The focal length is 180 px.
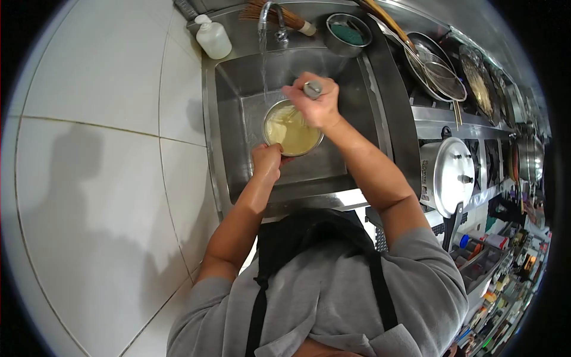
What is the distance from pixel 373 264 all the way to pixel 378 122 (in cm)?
47.9

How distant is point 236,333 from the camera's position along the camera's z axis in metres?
0.153

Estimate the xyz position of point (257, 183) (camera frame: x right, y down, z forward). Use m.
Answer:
(-0.045, -0.007, 0.405)

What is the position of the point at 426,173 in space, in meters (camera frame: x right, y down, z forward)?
(0.459, -0.041, 0.431)

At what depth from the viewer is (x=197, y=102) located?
48.5 centimetres

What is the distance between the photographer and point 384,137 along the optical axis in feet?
1.684

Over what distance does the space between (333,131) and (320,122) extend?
0.033 m

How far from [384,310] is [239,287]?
0.191m

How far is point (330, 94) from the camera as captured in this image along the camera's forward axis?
0.238 m

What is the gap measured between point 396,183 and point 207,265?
1.326ft

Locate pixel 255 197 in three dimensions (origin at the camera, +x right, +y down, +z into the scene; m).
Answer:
(-0.050, 0.024, 0.402)

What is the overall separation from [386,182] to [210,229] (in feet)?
1.467

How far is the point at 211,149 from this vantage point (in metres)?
0.543

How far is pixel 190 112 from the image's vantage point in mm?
450

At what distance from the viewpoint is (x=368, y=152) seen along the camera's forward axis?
29.0 cm

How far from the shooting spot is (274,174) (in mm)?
416

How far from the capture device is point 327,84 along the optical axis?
0.226m

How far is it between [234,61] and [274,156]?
753mm
